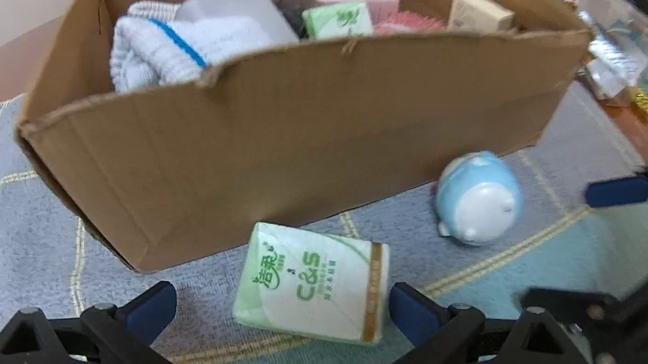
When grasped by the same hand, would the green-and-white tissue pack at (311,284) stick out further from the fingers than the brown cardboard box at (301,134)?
No.
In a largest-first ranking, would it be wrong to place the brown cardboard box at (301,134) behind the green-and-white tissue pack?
Yes.
